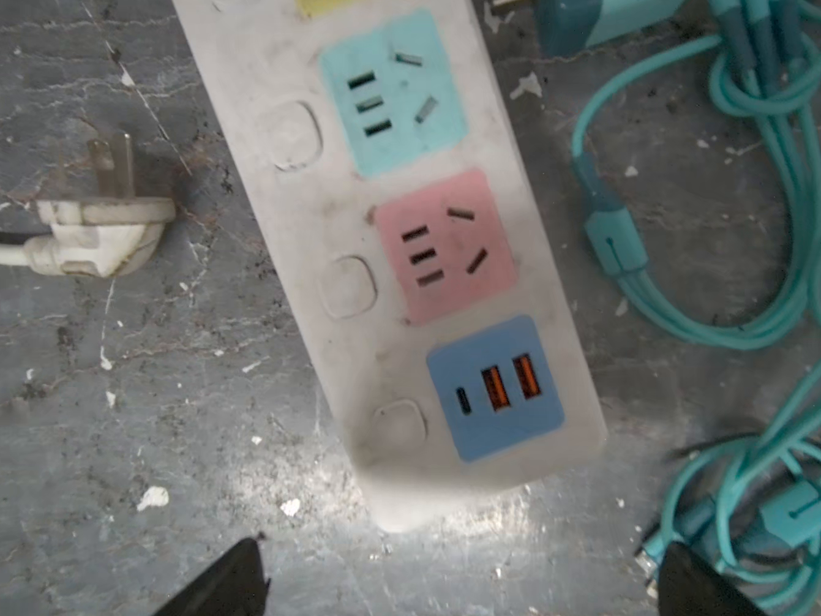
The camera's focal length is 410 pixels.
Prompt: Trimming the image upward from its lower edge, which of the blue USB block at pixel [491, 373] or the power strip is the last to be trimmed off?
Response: The power strip.

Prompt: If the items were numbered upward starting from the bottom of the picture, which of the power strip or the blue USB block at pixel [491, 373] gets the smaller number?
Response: The blue USB block.

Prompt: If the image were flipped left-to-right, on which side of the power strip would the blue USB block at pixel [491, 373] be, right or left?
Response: Left.

